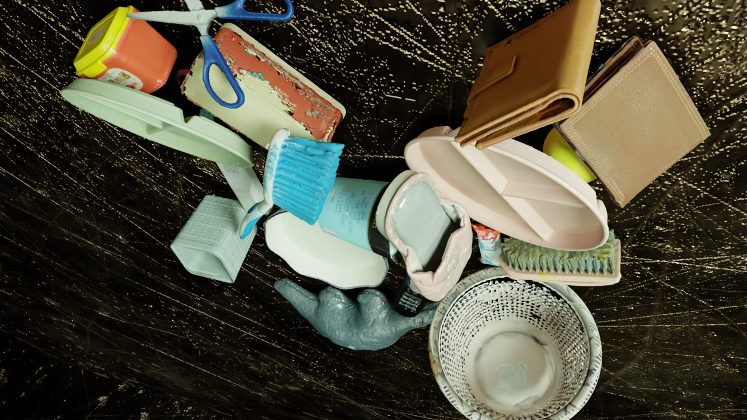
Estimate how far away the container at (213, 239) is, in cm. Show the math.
Edges: (232, 199), (197, 275)
Physical span ≈ 13.6 cm
Span in the image = √((232 − 197)² + (275 − 199)²) = 84 px
Focal length ≈ 540 px
Distance from the camera = focal length × physical span / span in the image = 540 × 13.6 / 84 = 87.4 cm
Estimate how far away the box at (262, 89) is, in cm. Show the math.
Edges: (200, 52), (328, 141)
Physical span ≈ 17.7 cm
Span in the image = √((328 − 200)² + (141 − 52)²) = 156 px
Distance from the camera = focal length × physical span / span in the image = 540 × 17.7 / 156 = 61.3 cm
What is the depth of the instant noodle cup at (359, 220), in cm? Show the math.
Edges: (383, 181), (383, 257)
Physical span ≈ 9.9 cm
Span in the image = 257 − 181 = 76 px
Distance from the camera = focal length × physical span / span in the image = 540 × 9.9 / 76 = 70.3 cm
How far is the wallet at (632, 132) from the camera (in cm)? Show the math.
Edges: (580, 157), (678, 76)
Physical span ≈ 11.2 cm
Span in the image = √((678 − 580)² + (157 − 76)²) = 127 px
Distance from the camera = focal length × physical span / span in the image = 540 × 11.2 / 127 = 47.6 cm
